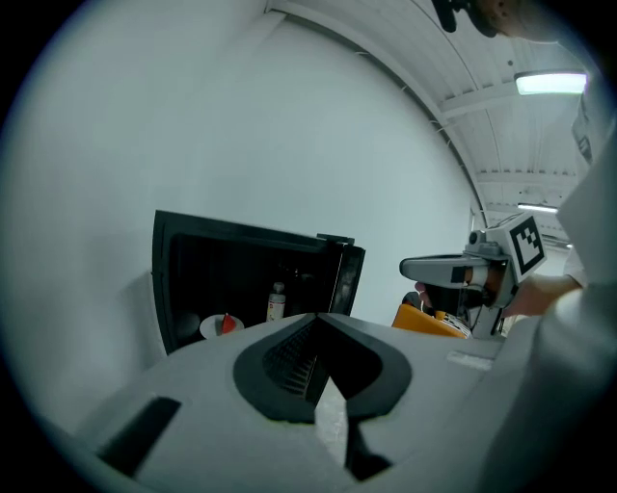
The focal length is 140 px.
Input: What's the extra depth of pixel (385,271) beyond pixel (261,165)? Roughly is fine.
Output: 462 mm
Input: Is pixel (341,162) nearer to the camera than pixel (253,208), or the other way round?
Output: pixel (253,208)
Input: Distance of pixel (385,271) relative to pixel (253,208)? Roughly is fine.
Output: 1022 mm
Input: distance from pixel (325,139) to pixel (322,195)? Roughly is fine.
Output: 330 mm
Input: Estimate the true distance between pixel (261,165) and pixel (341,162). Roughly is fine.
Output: 447 mm
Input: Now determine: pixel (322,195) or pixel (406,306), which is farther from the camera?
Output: pixel (406,306)
